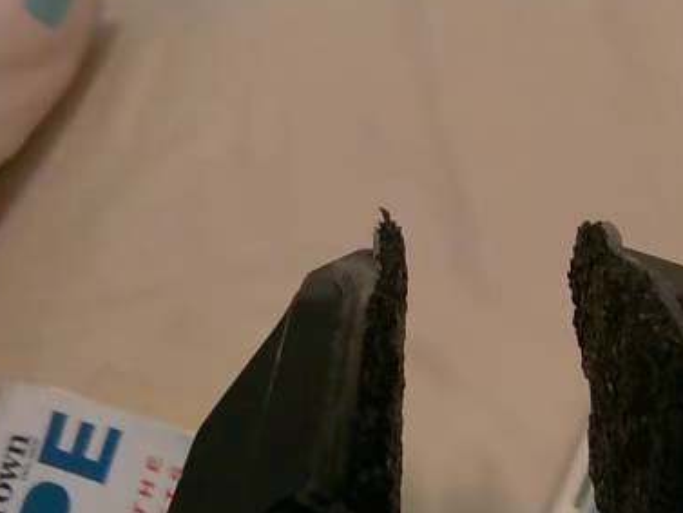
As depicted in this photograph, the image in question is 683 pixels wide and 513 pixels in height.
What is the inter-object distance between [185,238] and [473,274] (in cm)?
17.5

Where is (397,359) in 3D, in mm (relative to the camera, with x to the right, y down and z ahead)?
(6, 11, 81)

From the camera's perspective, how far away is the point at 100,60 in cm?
56.7

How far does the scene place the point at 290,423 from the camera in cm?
6.7

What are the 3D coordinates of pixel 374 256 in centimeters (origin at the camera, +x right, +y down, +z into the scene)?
(0.4, 0.0, 9.0)

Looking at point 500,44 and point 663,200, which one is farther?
point 500,44

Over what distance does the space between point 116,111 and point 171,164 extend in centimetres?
8.0

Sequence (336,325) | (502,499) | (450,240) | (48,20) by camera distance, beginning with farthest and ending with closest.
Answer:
(48,20) → (450,240) → (502,499) → (336,325)

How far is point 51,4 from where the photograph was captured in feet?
1.626

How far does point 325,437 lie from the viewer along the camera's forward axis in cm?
6.4

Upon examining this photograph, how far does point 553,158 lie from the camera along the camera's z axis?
0.385m

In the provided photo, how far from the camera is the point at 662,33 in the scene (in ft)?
1.344

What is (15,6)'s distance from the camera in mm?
479

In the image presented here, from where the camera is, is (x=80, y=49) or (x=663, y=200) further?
(x=80, y=49)

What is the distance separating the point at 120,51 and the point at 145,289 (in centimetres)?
22.8

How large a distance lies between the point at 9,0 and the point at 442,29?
0.902ft

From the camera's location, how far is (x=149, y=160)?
0.487 m

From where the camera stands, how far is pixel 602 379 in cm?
9.5

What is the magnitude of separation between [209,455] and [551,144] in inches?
13.97

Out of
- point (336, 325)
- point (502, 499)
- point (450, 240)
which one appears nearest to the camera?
point (336, 325)

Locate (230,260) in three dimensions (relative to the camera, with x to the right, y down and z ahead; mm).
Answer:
(-60, 1, 418)

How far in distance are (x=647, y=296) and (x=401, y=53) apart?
414mm
